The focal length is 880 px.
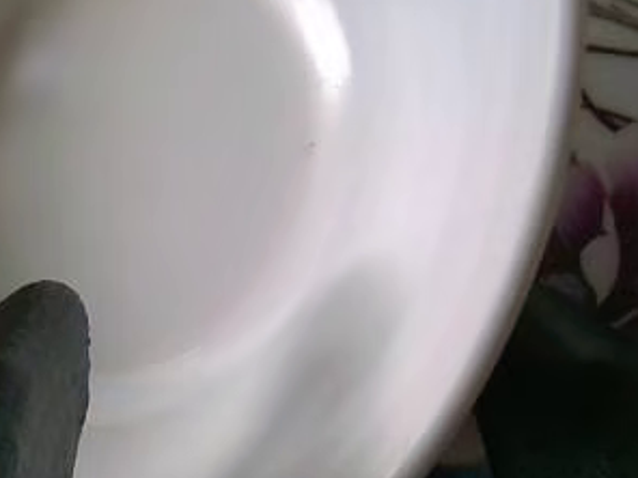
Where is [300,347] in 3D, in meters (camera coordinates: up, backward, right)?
(-0.014, -0.115, -0.003)

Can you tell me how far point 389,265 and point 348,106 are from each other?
0.090ft

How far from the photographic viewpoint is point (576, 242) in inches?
4.56

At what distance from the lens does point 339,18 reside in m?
0.122

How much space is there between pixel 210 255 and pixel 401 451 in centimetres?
6.3

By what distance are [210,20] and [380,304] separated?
57 millimetres

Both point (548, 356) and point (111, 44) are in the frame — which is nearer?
point (548, 356)

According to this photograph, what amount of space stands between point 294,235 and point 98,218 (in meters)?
0.033

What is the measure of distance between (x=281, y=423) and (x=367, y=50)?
5.0 cm

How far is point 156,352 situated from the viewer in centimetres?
13.1

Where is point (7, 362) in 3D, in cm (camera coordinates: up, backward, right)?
(-1.1, -7.6, -2.8)

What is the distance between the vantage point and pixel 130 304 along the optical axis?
133mm

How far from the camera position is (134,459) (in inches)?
4.60

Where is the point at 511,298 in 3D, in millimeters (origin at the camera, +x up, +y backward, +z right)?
(-5, -71, 15)

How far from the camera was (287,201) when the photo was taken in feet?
0.416

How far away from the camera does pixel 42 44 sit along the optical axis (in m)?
0.143

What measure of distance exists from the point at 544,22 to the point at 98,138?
86 mm

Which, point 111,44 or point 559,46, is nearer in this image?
point 559,46

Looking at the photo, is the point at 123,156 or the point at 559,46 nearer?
the point at 559,46

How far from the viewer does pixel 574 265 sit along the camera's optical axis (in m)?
0.115

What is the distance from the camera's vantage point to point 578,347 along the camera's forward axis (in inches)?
3.16
